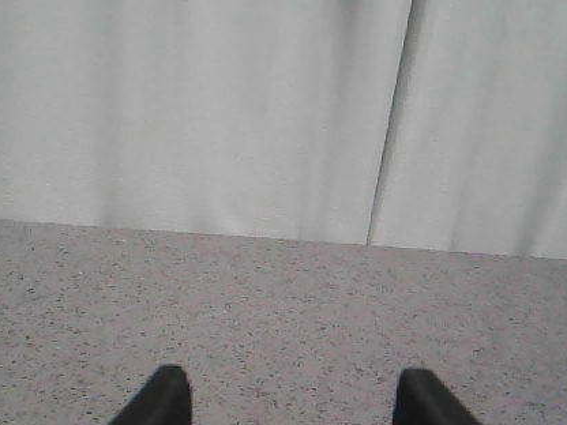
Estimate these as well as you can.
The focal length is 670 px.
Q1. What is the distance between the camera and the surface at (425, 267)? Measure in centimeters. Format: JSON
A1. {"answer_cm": 64.4}

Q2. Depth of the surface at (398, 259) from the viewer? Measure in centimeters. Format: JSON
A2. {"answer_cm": 65.0}

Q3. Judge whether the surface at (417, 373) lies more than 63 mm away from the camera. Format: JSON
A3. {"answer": true}

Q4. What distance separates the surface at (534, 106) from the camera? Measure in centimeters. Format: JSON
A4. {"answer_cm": 67.7}

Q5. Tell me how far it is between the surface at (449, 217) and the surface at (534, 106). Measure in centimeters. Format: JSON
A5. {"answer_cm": 14.0}

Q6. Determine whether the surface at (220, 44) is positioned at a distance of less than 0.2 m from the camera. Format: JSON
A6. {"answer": false}

